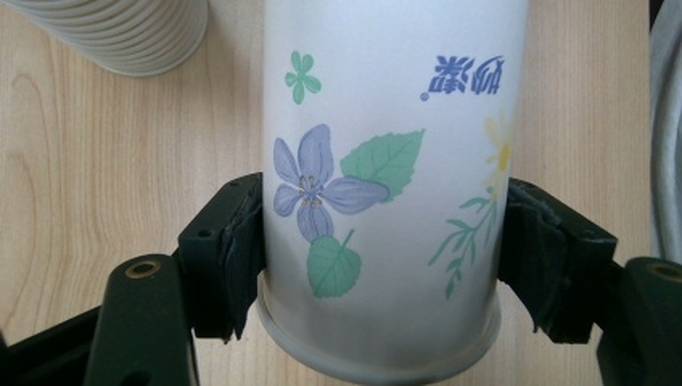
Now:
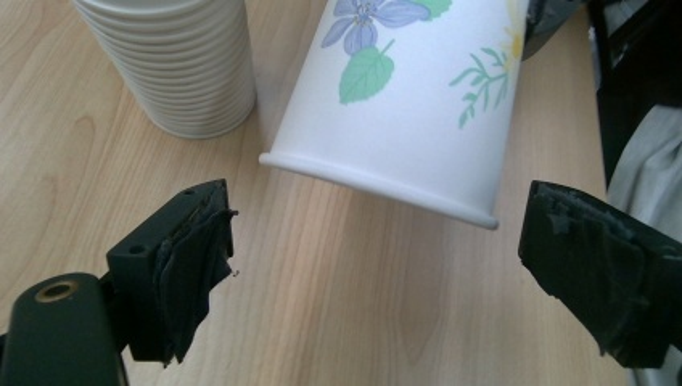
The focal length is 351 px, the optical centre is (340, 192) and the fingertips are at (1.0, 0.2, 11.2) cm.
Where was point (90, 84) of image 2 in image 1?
[7, 30]
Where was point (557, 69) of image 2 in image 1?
out of view
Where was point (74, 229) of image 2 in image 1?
[63, 204]
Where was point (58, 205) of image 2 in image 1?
[36, 182]
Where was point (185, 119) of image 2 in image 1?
[137, 58]
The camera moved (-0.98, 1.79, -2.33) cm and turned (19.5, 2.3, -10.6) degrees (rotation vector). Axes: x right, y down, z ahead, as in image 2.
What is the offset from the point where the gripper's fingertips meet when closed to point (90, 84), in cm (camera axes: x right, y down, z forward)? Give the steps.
Match in image 1: (7, 30)
Lens distortion: small
Corrected for the turn = (7, 30) rotated by (-19.5, -2.3, 10.6) degrees = (43, 103)
Disparity in x = 43 - 90 = -47 px
Pixels from centre = 43 - 340 = -297 px
Depth = (focal length × move right - pixels from centre × move ahead) / disparity = (351 × (-0.98) - (-297) × (-2.33)) / (-47) = (-343.98 - 692.01) / (-47) = -1035.99 / (-47) = 22.0 cm
Right of the camera ≈ -15.8 cm
Down from the camera ≈ -6.9 cm
From the fingertips = (right, down, depth) - fingertips = (-15.8, -6.9, 22.0) - (1.0, 0.2, 11.2) = (-16.8, -7.1, 10.8) cm
Between the fingers? no
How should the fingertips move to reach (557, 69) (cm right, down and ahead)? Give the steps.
Match in image 1: out of view, so can't triangulate
Estimated depth ≈ 28.3 cm
Right of the camera ≈ 17.7 cm
Down from the camera ≈ -10.0 cm
From the fingertips = (right, down, depth) - fingertips = (17.7, -10.0, 28.3) - (1.0, 0.2, 11.2) = (16.7, -10.2, 17.1) cm
Between the fingers? no
